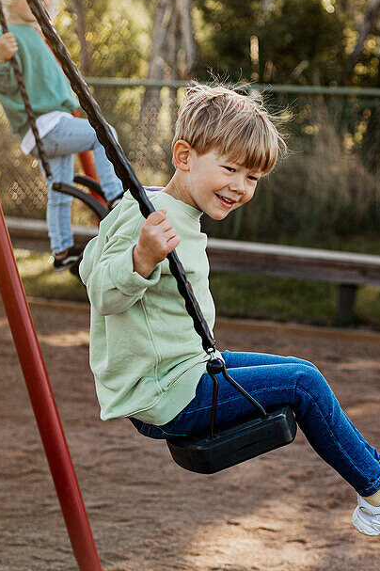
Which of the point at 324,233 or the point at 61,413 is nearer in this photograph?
the point at 61,413

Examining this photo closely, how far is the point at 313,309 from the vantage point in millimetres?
7585

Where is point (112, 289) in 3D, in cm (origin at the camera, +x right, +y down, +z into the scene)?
(-16, 1, 195)

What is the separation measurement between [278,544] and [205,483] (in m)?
0.80

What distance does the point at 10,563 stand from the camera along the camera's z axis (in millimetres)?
3540

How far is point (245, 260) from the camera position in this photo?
22.4 feet

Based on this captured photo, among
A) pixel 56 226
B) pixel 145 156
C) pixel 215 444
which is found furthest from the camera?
pixel 145 156

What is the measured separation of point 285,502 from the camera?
422 centimetres

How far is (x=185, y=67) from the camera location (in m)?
11.7

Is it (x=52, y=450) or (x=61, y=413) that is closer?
(x=52, y=450)

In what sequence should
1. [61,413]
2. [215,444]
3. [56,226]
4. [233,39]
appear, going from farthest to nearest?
1. [233,39]
2. [61,413]
3. [56,226]
4. [215,444]

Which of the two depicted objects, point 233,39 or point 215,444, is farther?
point 233,39

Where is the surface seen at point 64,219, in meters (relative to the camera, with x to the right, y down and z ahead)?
(-0.51, -0.27, 3.76)

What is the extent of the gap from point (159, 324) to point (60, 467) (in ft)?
3.87

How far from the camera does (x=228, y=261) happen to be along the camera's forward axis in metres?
6.88

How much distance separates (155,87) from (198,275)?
23.2 feet

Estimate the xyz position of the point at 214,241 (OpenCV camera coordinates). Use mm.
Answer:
(201, -353, 7341)

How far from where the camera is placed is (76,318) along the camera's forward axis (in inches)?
283

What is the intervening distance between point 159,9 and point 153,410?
9416 mm

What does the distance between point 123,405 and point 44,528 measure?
207 centimetres

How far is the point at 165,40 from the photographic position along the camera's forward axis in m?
10.9

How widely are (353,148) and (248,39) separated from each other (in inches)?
88.7

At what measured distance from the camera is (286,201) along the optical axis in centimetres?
913
